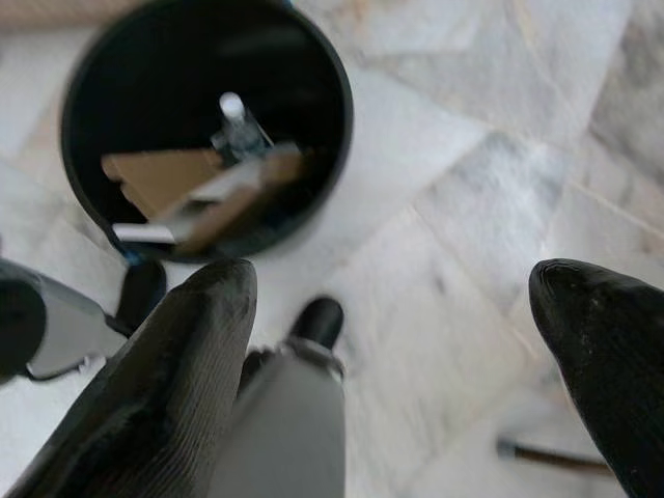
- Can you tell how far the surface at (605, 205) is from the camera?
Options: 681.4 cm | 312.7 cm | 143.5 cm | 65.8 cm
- 65.8 cm
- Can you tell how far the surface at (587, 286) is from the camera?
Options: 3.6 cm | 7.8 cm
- 7.8 cm
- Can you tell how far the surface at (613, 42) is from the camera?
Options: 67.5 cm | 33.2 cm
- 67.5 cm
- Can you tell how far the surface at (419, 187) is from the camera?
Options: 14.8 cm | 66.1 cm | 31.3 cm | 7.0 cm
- 66.1 cm
